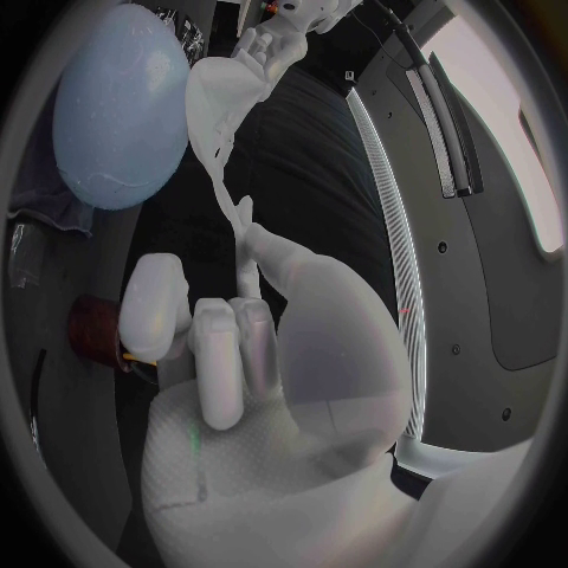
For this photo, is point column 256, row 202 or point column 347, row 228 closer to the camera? point column 256, row 202
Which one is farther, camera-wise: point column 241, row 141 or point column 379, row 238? point column 379, row 238
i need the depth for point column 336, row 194 111.0 centimeters
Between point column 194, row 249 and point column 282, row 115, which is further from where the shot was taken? point column 282, row 115
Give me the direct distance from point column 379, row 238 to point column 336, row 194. 57.3 centimeters
